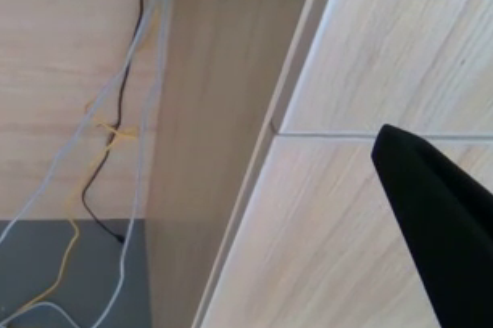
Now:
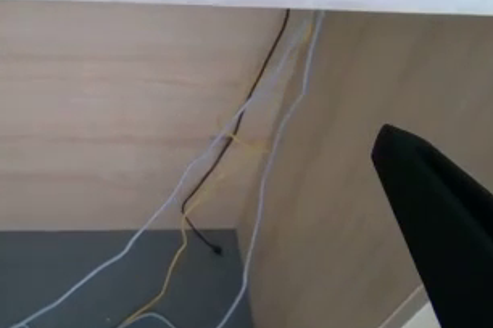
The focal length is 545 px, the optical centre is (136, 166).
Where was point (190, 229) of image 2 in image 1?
[91, 219]
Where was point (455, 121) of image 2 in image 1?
[229, 96]
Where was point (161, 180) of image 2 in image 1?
[57, 168]
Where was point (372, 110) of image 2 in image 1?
[195, 90]
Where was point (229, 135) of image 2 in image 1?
[113, 123]
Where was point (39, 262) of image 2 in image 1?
out of view
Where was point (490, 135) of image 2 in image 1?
[242, 109]
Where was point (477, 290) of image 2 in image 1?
on the gripper
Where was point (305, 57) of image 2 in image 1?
[167, 40]
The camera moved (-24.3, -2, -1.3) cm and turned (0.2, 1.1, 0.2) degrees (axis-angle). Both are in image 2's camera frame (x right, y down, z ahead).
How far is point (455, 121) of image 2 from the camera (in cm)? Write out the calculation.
In image 1: (229, 96)
Lens distortion: small
With the camera's turn undone = (229, 96) rotated by (-0.2, -1.1, -0.2) degrees = (218, 98)
Disparity in x = 218 - 455 = -237 px
Pixels from centre = 218 - 136 = 82 px
Depth = (focal length · move right - pixels from centre · move ahead) / disparity = (545 · (-24.3) - 82 · (-1.3)) / (-237) = (-13243.5 - (-106.6)) / (-237) = -13136.9 / (-237) = 55.4 cm
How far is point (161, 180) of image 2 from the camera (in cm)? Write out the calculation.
In image 1: (57, 168)
Lens distortion: small
With the camera's turn undone = (57, 168) rotated by (-0.2, -1.1, -0.2) degrees = (46, 170)
Disparity in x = 46 - 161 = -115 px
Pixels from centre = 46 - 136 = -90 px
Depth = (focal length · move right - pixels from centre · move ahead) / disparity = (545 · (-24.3) - (-90) · (-1.3)) / (-115) = (-13243.5 - 117) / (-115) = -13360.5 / (-115) = 116.2 cm
